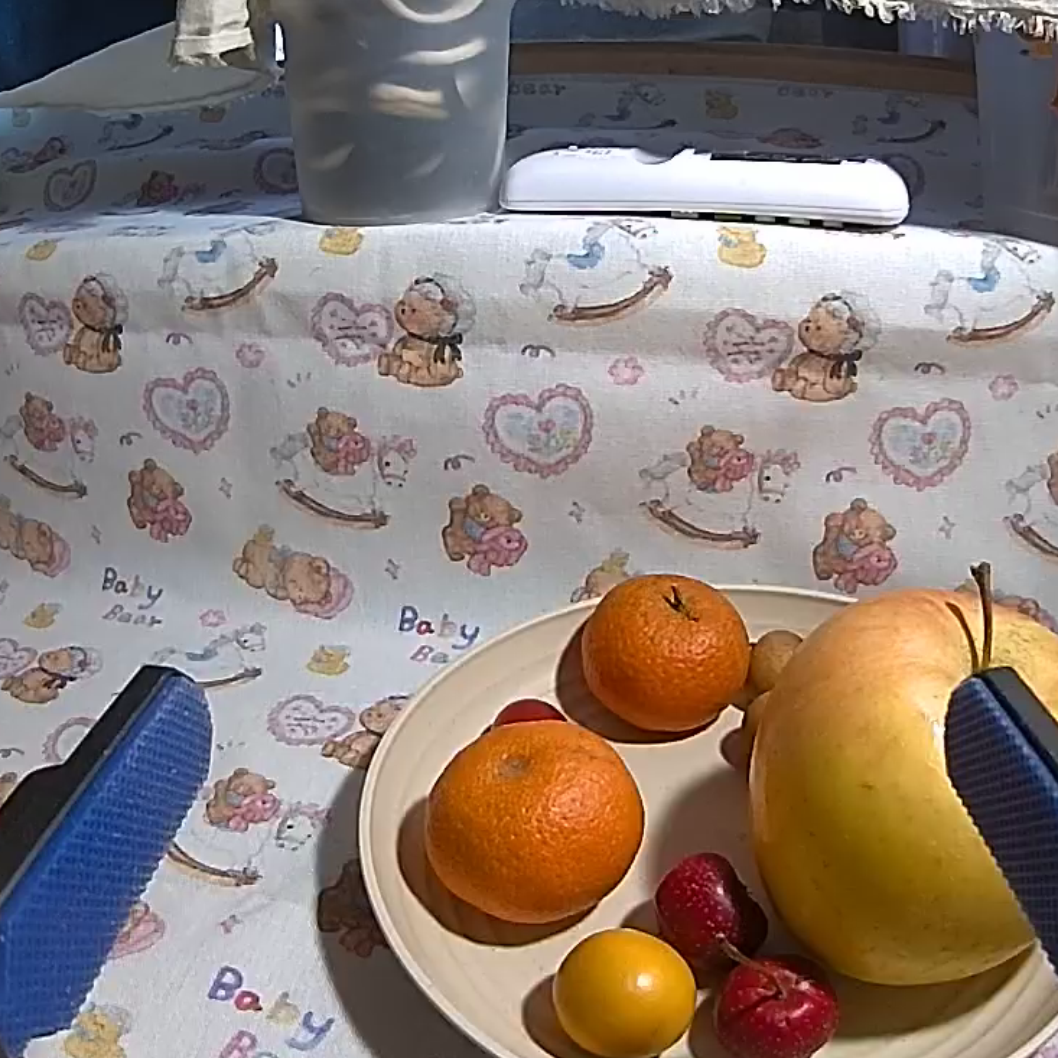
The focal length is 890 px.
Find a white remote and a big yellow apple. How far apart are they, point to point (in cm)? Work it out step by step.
White remote: at (687, 182), depth ≈ 28.9 cm
Big yellow apple: at (879, 872), depth ≈ 14.3 cm
Difference in the image plane ≈ 16.5 cm
Depth difference = 28.9 - 14.3 = 14.6 cm
Total distance = sqrt(difference in the image plane^2 + depth difference^2) = sqrt(16.5^2 + 14.6^2) = 22.0 cm
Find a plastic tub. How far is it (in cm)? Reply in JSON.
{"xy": [390, 6], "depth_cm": 26.4}
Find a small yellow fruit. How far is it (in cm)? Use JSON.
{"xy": [622, 990], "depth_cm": 14.7}
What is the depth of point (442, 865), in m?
0.183
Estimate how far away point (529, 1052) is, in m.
0.147
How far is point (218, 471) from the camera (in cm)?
31.6
